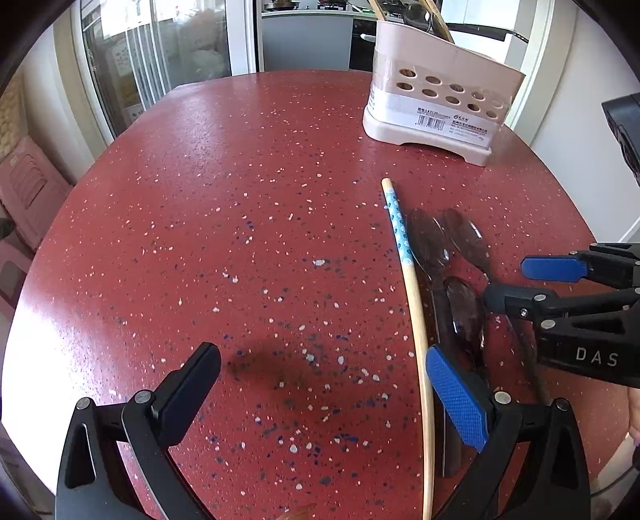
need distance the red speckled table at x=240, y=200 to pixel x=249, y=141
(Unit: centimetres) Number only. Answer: 9.5
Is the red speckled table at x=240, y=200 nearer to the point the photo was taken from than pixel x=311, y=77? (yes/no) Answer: yes
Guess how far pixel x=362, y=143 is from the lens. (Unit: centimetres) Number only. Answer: 22.5
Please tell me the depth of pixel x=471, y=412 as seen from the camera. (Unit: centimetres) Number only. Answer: 6.1
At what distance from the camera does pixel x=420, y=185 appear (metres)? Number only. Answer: 0.194
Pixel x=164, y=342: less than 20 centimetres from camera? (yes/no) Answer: yes
